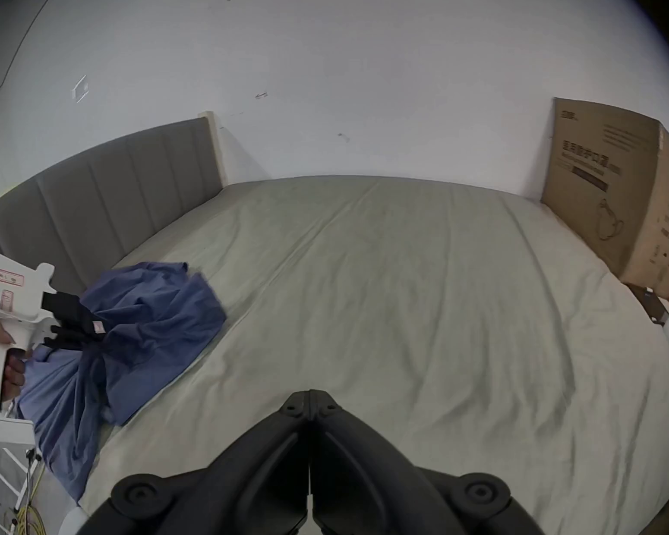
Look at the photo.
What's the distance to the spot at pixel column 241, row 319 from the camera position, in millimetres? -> Approx. 333 millimetres.
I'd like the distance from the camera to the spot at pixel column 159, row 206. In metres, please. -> Approx. 0.686 metres.
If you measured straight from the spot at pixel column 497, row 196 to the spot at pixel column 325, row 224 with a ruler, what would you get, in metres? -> Approx. 0.723 metres.
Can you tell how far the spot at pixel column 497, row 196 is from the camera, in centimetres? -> Approx. 81.2 centimetres.
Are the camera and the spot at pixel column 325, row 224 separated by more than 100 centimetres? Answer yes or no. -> No.
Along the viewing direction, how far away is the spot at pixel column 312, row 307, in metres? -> Approx. 0.348 metres.
